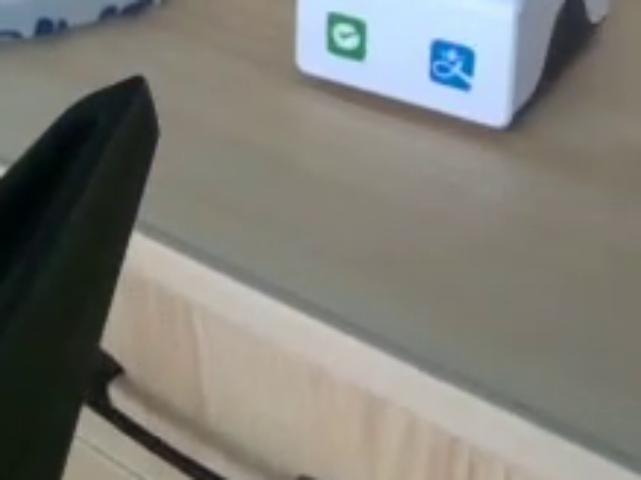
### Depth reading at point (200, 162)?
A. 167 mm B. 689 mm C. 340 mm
C

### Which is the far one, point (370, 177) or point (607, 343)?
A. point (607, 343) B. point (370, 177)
B

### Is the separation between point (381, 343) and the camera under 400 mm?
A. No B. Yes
B

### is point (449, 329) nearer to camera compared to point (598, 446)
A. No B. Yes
A

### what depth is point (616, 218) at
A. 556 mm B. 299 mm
B

